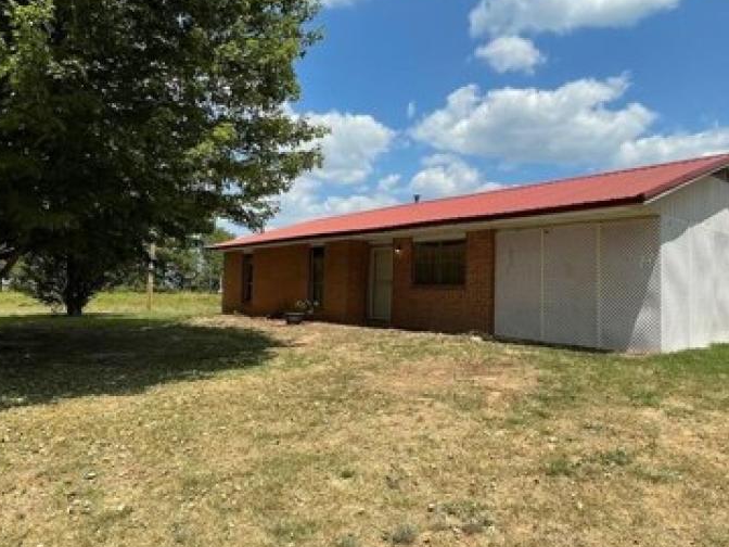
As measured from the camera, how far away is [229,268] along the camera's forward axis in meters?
24.5

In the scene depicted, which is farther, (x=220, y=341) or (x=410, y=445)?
(x=220, y=341)

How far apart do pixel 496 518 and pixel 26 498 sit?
3.59 m

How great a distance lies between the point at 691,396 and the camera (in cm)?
741

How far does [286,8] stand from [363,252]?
772cm

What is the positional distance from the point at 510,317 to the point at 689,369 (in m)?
4.40

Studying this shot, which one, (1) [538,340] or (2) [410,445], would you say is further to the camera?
(1) [538,340]

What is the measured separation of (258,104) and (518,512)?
872cm

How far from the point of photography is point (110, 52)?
9090 millimetres

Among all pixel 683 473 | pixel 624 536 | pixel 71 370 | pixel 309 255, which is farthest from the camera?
pixel 309 255

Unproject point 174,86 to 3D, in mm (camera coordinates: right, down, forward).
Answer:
(-2895, -2884, 9665)

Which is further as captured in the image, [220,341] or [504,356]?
[220,341]

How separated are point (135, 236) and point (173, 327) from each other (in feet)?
22.6

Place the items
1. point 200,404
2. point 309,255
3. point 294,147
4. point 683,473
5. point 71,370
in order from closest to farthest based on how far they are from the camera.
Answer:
point 683,473, point 200,404, point 71,370, point 294,147, point 309,255

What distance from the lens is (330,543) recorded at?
13.2ft

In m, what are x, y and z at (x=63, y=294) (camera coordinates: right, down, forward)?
(-10.89, 0.77, 23.31)

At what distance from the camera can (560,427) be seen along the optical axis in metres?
6.22

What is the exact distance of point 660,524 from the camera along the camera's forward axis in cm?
406

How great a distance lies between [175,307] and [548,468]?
1062 inches

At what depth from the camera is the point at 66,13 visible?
8282mm

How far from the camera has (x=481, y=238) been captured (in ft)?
46.1

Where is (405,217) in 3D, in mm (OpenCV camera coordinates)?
(1214, -1591, 17424)

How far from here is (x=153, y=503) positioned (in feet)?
15.6
